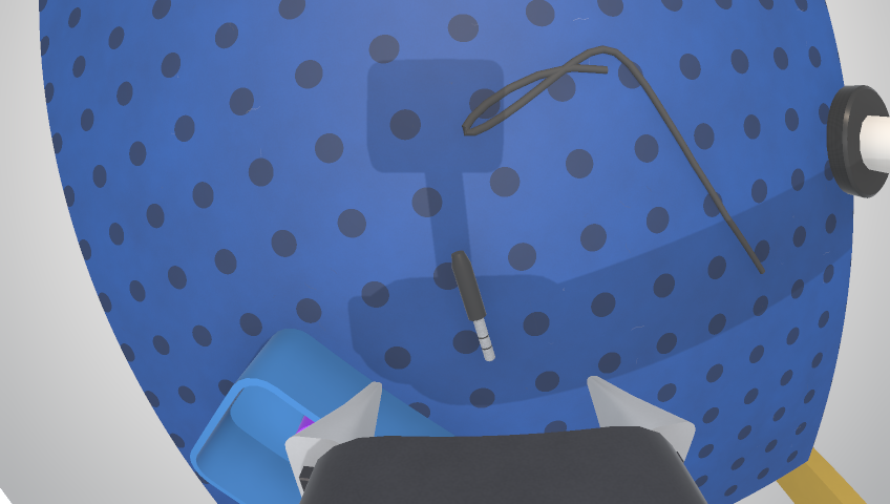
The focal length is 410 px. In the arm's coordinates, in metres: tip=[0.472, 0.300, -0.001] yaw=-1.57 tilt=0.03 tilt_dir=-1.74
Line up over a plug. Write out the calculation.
Plug: pixel (471, 299)
Going straight down, the gripper lands at: (473, 312)
Error right in the picture ≈ -0.001 m
Error up in the picture ≈ 0.008 m
Picture right, in the arm's axes = (cos(yaw), sin(yaw)) = (cos(-1.57), sin(-1.57)) = (0.001, -1.000)
Picture up, in the arm's axes = (-sin(yaw), cos(yaw)) = (1.000, 0.001)
Move = error right × picture right + error up × picture up = -0.001 × (0.001, -1.000) + 0.008 × (1.000, 0.001) = (0.008, 0.001) m
Target = tip + move = (0.472, 0.300) + (0.008, 0.001) = (0.480, 0.301) m
Distance to move = √(0.008² + 0.001²) = 0.008 m
Lined up already (within 0.02 m)? 0.008 < 0.02, so yes
